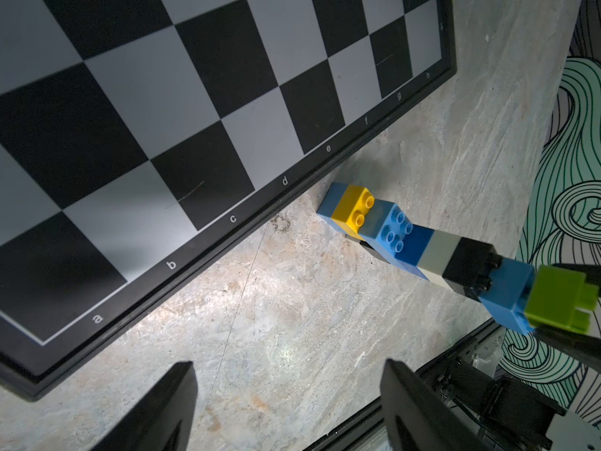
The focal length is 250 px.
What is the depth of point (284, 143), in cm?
15.2
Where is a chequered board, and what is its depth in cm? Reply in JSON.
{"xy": [117, 116], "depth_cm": 10.8}
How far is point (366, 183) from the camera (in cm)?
25.6
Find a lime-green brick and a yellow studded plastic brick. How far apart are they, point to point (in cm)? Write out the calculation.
Lime-green brick: pixel (560, 298), depth ≈ 16.1 cm
Yellow studded plastic brick: pixel (355, 204), depth ≈ 20.8 cm
Offset in the image plane ≈ 13.4 cm
Depth offset = 20.8 − 16.1 = 4.7 cm
Distance = √(offset in the image plane² + depth offset²) = √(13.4² + 4.7²) = 14.2 cm
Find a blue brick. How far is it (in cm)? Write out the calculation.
Location: (503, 299)
Edges: (505, 326), (507, 258)
Apparent size = √((507 − 505)² + (326 − 258)²) = 68 px
Actual size ≈ 5.1 cm
Depth = focal length × actual size ÷ apparent size = 250 × 5.1 ÷ 68 = 18.8 cm
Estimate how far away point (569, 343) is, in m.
0.162
